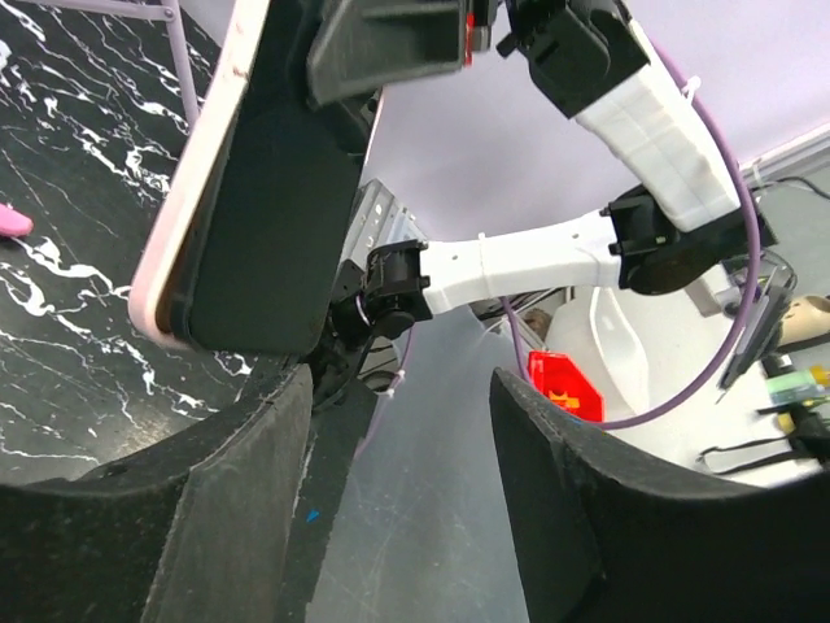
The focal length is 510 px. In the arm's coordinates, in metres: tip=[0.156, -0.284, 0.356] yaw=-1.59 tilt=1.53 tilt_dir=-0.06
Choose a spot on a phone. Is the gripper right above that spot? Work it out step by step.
Phone: pixel (237, 271)
Spot straight below the gripper: (40, 546)
Gap right in the image ~ -0.043 m (as if seen from straight overhead; perspective puts the point's pixel right of the landing spot)
Gap up in the image ~ 0.030 m
Image right, in the arm's axes = (cos(yaw), sin(yaw)) = (cos(-1.59), sin(-1.59)) = (-0.019, -1.000)
Image up, in the arm's axes = (-sin(yaw), cos(yaw)) = (1.000, -0.019)
Move = gap right * image right + gap up * image up = -0.043 * (-0.019, -1.000) + 0.030 * (1.000, -0.019) = (0.031, 0.042) m
Target = tip + move = (0.156, -0.284) + (0.031, 0.042) = (0.187, -0.242) m
Length of the move = sqrt(0.031**2 + 0.042**2) = 0.052 m
Lined up (within 0.02 m)? 0.052 >= 0.02, so no
